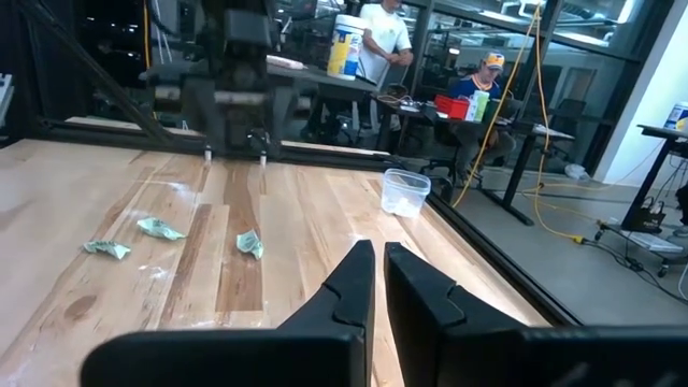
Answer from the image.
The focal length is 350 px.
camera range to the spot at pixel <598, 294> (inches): 93
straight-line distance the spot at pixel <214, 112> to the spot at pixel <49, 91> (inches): 21
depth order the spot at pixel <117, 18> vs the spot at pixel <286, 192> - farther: spot at pixel <117, 18>
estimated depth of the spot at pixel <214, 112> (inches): 14
